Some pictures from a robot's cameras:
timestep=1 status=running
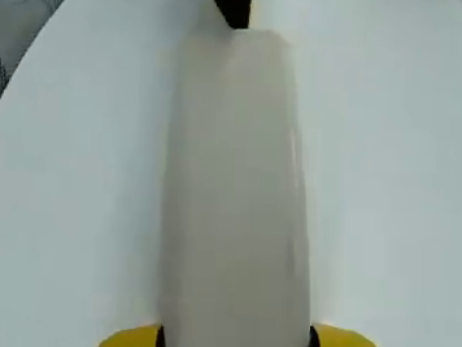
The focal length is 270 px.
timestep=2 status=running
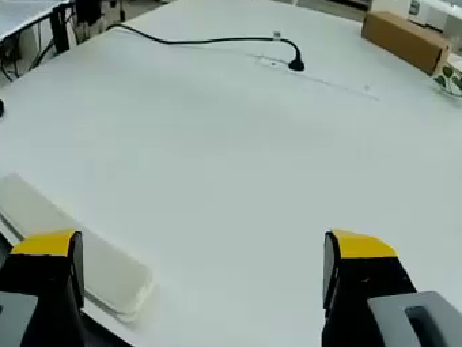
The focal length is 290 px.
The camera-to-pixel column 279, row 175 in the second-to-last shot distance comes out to 12 cm.
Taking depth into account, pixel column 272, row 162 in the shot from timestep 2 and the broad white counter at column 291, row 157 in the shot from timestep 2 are 3 cm apart.
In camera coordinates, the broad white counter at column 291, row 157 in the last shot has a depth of 42 cm.
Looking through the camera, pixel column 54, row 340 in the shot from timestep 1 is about 11 cm away.
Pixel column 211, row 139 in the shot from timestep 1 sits 12 cm from the camera.
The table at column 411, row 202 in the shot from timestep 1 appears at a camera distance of 15 cm.
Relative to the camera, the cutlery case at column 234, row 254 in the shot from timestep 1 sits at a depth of 10 cm.
